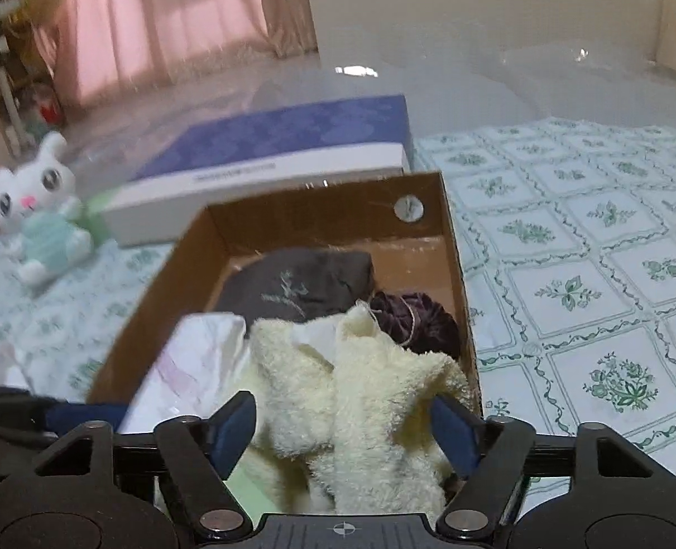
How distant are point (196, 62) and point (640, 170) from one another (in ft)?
6.223

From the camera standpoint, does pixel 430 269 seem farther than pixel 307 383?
Yes

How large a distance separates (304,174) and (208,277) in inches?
5.15

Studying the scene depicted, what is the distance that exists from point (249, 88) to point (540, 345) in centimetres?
102.6

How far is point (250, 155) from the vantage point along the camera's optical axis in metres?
0.465

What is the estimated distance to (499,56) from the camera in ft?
3.290

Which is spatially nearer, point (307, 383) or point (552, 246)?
point (307, 383)

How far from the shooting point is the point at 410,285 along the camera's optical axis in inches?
12.73

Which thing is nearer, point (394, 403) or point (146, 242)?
point (394, 403)

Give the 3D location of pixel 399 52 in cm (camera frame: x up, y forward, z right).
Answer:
(66.2, 110.9, 18.1)

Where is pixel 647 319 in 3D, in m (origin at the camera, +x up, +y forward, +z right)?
(-0.029, 0.245, 0.227)

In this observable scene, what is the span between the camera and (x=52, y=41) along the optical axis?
60.10 inches

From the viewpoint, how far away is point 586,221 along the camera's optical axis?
347mm

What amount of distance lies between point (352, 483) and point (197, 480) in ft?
0.287

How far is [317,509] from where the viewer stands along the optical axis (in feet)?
0.546

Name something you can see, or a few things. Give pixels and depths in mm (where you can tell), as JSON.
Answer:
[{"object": "flat blue-and-white box", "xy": [277, 154], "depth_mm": 449}, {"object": "pale yellow towel", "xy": [361, 377], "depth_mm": 164}, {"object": "white plush bunny", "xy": [43, 216], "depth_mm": 429}, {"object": "open cardboard box", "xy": [451, 261]}, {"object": "dark grey cloth", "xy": [298, 277], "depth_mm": 281}]

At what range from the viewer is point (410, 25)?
3.480 feet

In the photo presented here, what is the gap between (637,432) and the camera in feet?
0.613
